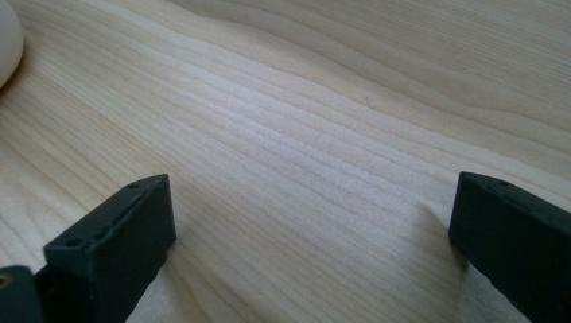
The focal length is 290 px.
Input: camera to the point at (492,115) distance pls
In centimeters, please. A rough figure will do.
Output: 12 cm.
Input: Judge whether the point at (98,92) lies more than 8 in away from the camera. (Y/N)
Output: N.
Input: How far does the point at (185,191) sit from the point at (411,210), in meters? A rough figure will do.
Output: 0.08 m.
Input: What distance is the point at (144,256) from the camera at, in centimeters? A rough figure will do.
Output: 7 cm.
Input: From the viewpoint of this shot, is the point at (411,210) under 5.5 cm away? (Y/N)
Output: N.
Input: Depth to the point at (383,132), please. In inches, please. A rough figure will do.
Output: 5 in.
